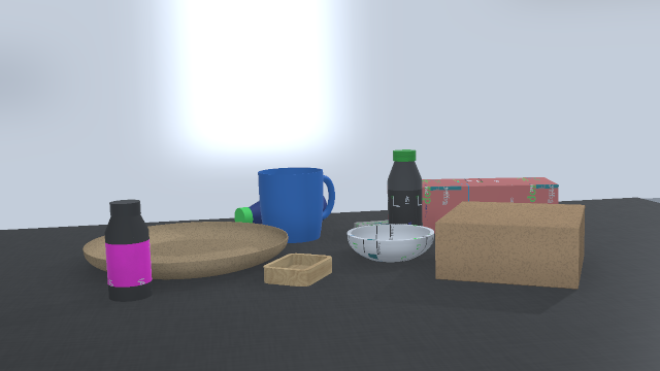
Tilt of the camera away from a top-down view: 83°
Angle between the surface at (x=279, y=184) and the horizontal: 90°
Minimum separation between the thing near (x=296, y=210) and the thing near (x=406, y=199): 4 inches
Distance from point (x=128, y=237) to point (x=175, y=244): 10 inches
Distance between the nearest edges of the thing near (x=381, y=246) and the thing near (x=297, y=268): 2 inches
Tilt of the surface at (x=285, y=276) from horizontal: 90°
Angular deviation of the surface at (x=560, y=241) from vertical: 0°
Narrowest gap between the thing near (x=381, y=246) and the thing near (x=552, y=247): 1 inch
